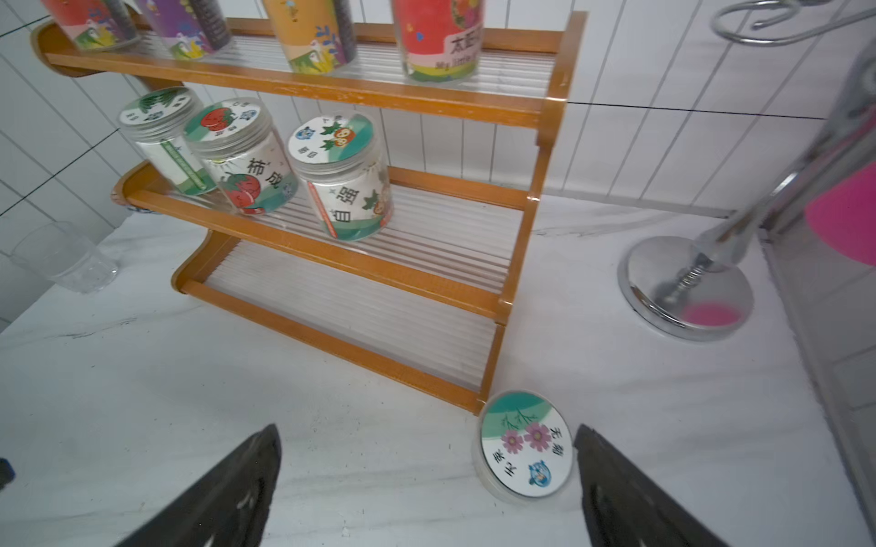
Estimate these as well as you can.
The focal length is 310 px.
1. What is the projected distance from the fingertips to the seed container @ (524, 446) along the approach direction?
(A) 6.1 cm
(B) 11.0 cm
(B)
2. The seed container @ (524, 446) sits on which side of the fingers, left or right?
(A) right
(B) left
(A)
